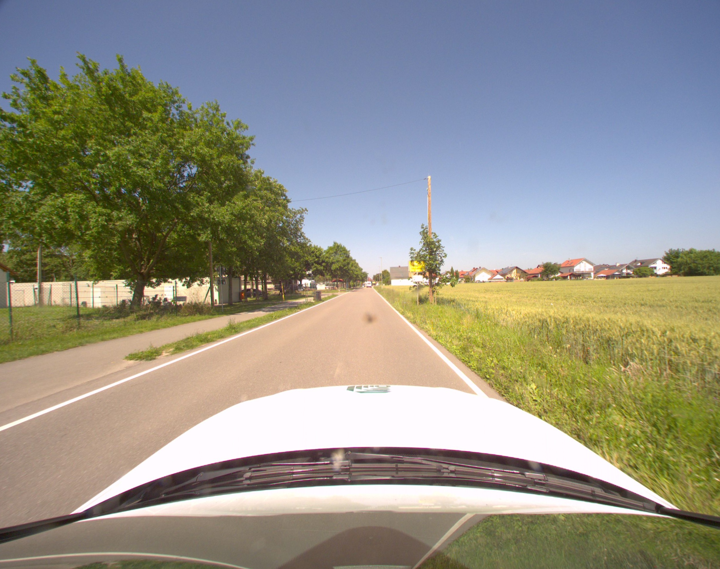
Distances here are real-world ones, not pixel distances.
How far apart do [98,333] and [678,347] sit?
555 inches

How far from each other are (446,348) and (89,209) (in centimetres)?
1468

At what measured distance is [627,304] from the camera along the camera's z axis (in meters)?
11.6

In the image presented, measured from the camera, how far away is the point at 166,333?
9.06 meters

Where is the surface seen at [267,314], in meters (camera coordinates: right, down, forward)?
(-4.97, 1.62, 13.79)

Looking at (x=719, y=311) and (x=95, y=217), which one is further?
(x=95, y=217)

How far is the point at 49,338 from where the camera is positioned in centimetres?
772

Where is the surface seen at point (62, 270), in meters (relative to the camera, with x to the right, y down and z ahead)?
(-49.38, -2.05, 43.98)

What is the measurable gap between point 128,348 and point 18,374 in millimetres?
1975

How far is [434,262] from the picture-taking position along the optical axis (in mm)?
14601

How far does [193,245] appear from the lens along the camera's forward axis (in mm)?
16259

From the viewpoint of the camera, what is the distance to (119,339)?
801 cm

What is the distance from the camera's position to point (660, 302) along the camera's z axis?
10.7 m

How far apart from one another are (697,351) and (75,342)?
12.9 metres

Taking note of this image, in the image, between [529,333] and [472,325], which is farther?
[472,325]

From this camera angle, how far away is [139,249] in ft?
53.1

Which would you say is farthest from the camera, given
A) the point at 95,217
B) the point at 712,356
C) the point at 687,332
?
the point at 95,217

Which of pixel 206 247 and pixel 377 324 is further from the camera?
pixel 206 247

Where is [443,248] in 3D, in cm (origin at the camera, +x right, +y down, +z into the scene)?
(429, -184, 1475)

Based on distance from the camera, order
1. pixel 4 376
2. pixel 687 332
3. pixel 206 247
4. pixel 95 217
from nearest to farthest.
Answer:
pixel 687 332
pixel 4 376
pixel 95 217
pixel 206 247

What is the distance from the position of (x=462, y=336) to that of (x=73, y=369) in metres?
8.34

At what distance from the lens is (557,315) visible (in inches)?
251

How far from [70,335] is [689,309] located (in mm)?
20154
